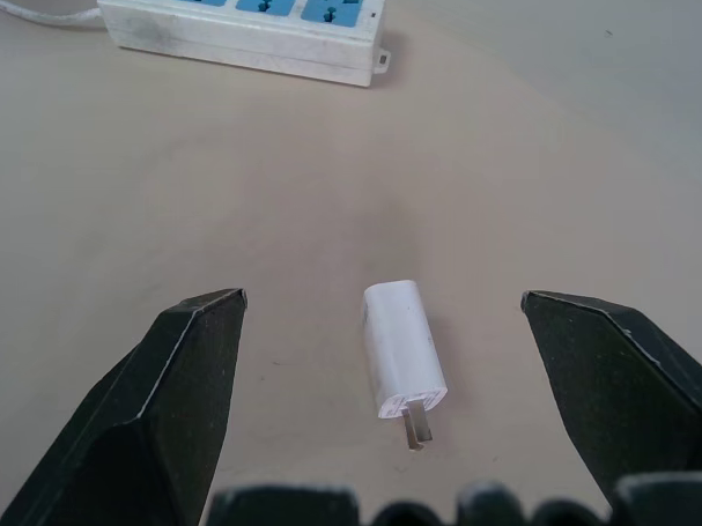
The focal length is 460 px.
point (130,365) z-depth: 6.5 cm
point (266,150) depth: 25.7 cm
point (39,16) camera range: 29.2 cm
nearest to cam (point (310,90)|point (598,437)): point (598,437)
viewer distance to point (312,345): 20.4 cm
